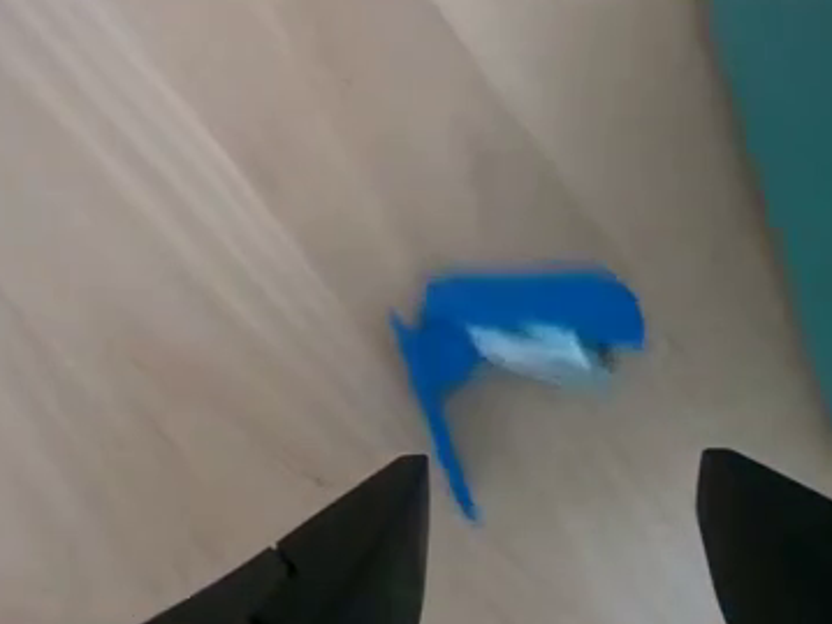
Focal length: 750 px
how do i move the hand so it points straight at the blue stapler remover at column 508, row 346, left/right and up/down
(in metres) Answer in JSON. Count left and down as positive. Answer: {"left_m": 0.007, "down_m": -0.010}
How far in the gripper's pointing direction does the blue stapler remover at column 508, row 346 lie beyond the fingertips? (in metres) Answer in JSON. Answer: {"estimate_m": 0.029}
